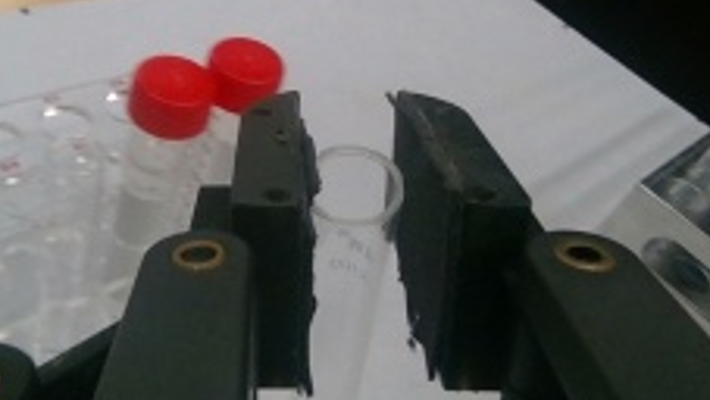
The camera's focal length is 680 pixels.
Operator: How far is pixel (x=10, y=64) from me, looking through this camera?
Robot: It's about 0.321 metres away.
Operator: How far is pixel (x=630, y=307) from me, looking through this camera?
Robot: It's about 0.068 metres away.
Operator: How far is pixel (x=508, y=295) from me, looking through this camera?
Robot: It's about 0.083 metres away.
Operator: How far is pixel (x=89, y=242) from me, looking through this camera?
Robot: It's about 0.189 metres away.
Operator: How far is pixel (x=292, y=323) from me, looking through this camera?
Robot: It's about 0.084 metres away.
